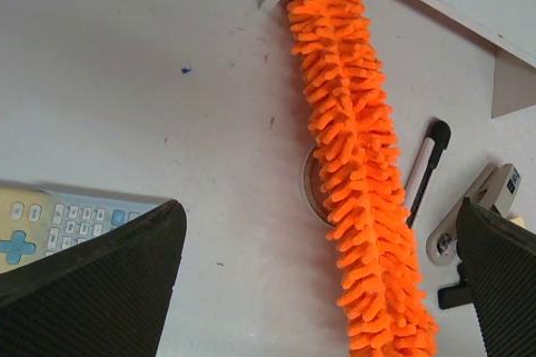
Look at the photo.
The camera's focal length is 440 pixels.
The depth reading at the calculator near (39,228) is 11.5 inches.
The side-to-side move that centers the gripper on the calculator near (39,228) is 7.5 inches to the left.
